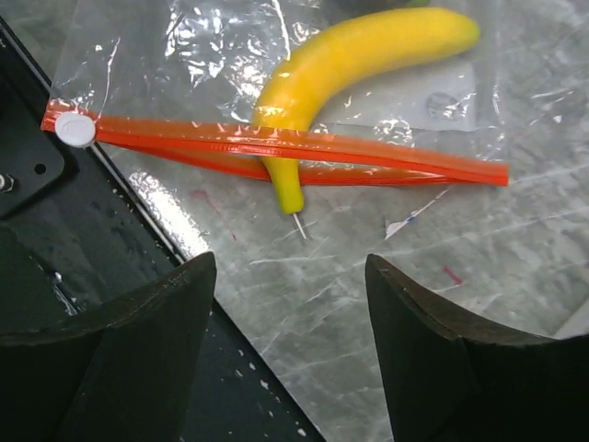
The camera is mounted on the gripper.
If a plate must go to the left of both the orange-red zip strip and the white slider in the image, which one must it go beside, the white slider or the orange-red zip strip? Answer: the white slider
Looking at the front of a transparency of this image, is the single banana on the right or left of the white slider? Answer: right
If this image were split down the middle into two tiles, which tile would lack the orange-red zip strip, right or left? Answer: left
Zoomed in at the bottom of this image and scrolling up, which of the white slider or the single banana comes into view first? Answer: the white slider
